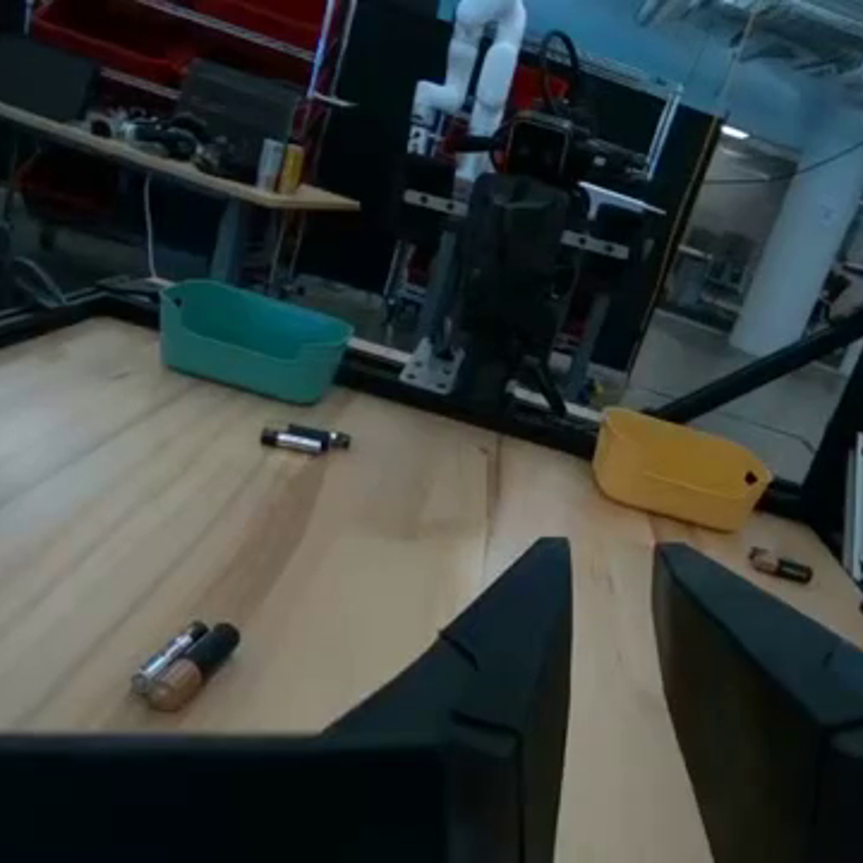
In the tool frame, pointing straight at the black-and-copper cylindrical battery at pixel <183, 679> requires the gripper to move down.
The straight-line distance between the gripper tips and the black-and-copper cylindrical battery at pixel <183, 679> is 27.2 cm.
